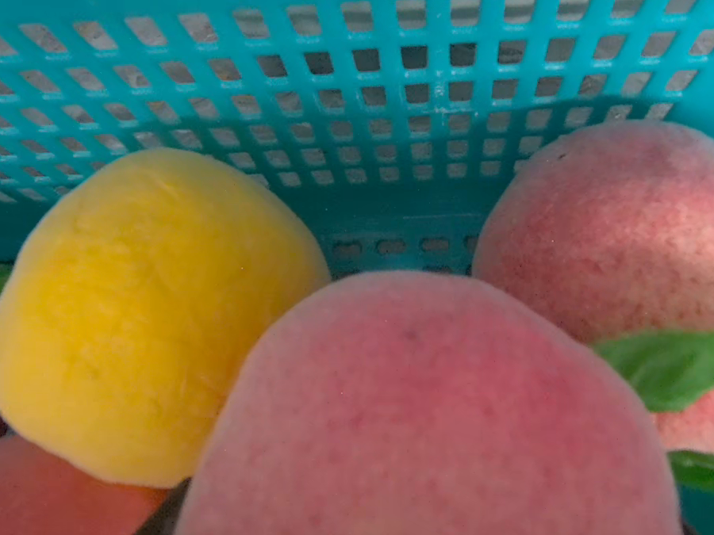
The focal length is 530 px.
Please compute the straight-line distance between pixel (447, 531) and pixel (205, 265). In centimetres, please. Write numbers in words.
Answer:
seven centimetres
How far into the scene is pixel (383, 87), counting from the camera (centimetres)? Write numbers in words.
Answer:
twelve centimetres
What's the camera depth reading for the pink peach at (422, 482) (centimetres)? Write numbers in words.
Answer:
seven centimetres
How distant is the pink peach at (422, 482) from pixel (576, 487) (centimetres)? Write numbers in words.
Answer:
two centimetres
With pixel (469, 477) as zero, what's the depth of pixel (205, 265) (centimetres)? Write numbers in words.
Answer:
five centimetres
camera to pixel (576, 487) distance pls
In centimetres, please. Write numbers in words.
Answer:
seven centimetres
How far away does pixel (493, 460) sit from the point where this was shot (centimetres)? Write numbers in words.
Answer:
seven centimetres
